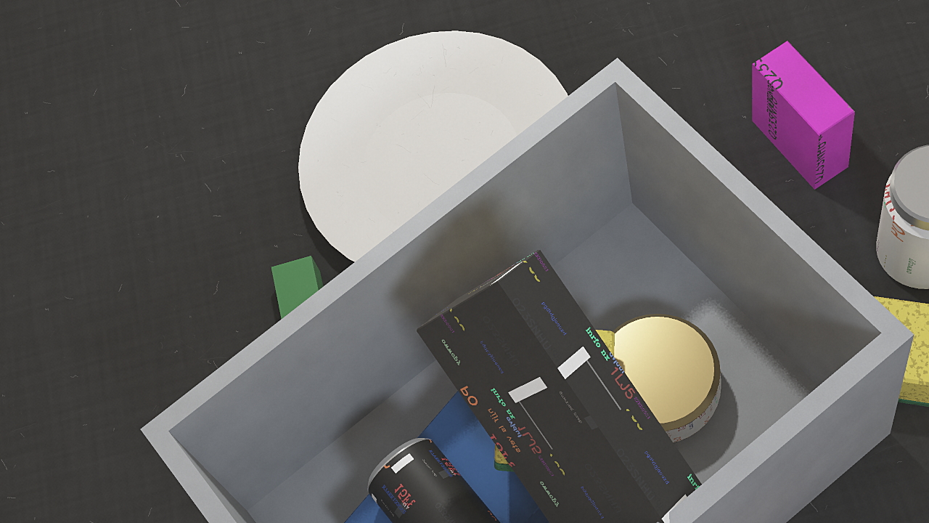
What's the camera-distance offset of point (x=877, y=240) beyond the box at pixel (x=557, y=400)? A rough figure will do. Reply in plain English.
21 centimetres.

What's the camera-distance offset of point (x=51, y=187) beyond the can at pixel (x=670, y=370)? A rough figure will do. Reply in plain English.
19 centimetres.

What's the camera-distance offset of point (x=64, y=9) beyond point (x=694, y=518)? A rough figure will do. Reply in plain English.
45 centimetres.

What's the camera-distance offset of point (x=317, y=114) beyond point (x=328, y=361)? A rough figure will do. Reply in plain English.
19 centimetres.

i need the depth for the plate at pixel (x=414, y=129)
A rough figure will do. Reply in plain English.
It's 120 centimetres away.

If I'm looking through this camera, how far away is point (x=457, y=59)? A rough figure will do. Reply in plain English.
Looks like 121 centimetres.

